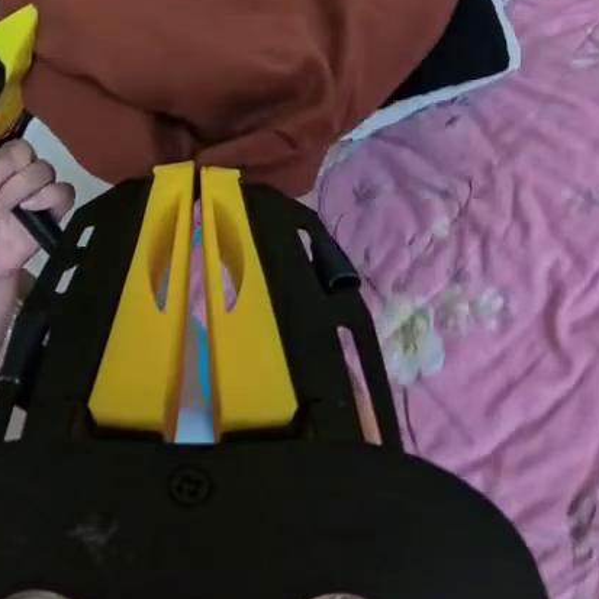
more remote of pixel (445, 229) and pixel (244, 425): pixel (445, 229)
pixel (408, 372) depth from viewpoint: 36.3 centimetres
closer one (pixel (63, 370), pixel (488, 357)): pixel (63, 370)
pixel (460, 219) depth from viewpoint: 39.4 centimetres
depth to pixel (499, 171): 38.5 centimetres
